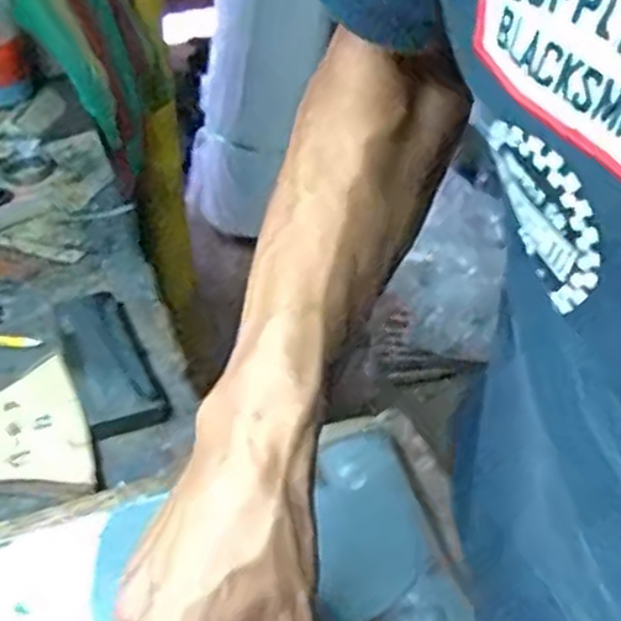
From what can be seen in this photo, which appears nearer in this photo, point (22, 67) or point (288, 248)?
point (288, 248)

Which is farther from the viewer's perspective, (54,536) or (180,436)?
(180,436)

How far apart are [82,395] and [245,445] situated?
10.50 inches

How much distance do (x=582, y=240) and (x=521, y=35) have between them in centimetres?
5.5

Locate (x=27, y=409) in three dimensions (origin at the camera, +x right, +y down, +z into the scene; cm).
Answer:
(-19.1, 6.7, 55.0)

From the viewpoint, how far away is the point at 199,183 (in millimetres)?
2198

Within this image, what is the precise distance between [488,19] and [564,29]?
2.7 centimetres

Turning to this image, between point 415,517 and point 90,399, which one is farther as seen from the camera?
point 90,399

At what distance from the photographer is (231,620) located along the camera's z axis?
302 mm

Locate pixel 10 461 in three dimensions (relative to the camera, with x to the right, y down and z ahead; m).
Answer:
(-0.191, 0.096, 0.517)

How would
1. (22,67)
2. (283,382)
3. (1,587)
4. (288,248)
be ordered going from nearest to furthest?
(283,382), (288,248), (1,587), (22,67)

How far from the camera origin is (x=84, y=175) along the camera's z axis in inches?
33.97

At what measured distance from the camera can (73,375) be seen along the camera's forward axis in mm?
574

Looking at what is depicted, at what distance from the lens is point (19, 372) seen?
1.942 ft

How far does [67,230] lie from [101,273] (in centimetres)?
10.1

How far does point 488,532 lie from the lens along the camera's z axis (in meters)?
0.384

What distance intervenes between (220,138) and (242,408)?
6.460 ft

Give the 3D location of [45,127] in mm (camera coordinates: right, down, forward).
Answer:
(-308, -211, 954)

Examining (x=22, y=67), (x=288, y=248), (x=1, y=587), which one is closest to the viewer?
(x=288, y=248)

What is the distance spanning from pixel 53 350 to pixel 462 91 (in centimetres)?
35.0

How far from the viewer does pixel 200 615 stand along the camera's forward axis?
0.295 meters

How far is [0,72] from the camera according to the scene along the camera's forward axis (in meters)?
1.009

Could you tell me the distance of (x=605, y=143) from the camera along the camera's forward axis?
212mm
